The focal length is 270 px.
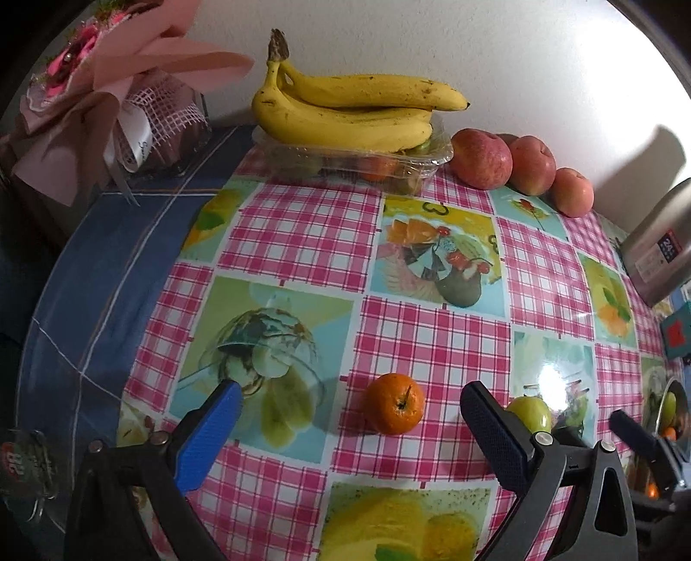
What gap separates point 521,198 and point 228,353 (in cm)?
35.9

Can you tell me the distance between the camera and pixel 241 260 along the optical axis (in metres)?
0.200

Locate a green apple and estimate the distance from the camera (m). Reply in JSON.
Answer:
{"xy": [530, 413], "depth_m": 0.127}

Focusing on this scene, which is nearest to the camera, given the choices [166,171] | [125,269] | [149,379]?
[149,379]

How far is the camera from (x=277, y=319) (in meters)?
0.182

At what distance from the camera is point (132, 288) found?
0.612 ft

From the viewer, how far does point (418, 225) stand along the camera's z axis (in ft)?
0.736

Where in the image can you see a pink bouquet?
(95, 86)

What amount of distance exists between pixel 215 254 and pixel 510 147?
1.157 ft

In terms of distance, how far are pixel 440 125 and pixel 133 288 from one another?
35.2 cm

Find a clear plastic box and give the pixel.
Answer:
(354,162)

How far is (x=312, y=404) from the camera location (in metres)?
0.159

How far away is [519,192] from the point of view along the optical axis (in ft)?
0.893

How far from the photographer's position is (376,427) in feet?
0.451

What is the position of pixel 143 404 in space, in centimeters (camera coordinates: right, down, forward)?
(-15.7, 7.6, 14.5)

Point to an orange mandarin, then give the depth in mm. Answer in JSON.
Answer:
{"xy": [394, 404], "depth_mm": 135}

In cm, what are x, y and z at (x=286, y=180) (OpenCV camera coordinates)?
(-6.4, -12.6, 24.4)

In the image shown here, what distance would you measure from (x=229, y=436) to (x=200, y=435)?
0.090m

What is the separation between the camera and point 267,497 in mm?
129

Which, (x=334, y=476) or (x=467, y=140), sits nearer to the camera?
(x=334, y=476)

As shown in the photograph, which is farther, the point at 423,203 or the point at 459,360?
the point at 423,203
